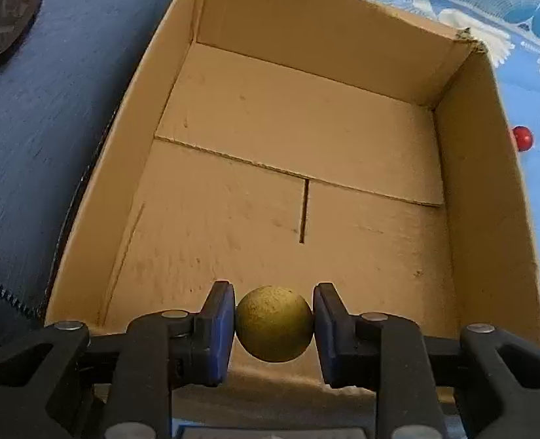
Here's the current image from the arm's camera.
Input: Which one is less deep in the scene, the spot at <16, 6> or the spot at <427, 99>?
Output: the spot at <16, 6>
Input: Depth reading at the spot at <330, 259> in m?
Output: ~0.383 m
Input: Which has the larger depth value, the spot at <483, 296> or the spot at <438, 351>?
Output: the spot at <483, 296>
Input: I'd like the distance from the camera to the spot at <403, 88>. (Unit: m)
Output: ~0.482 m
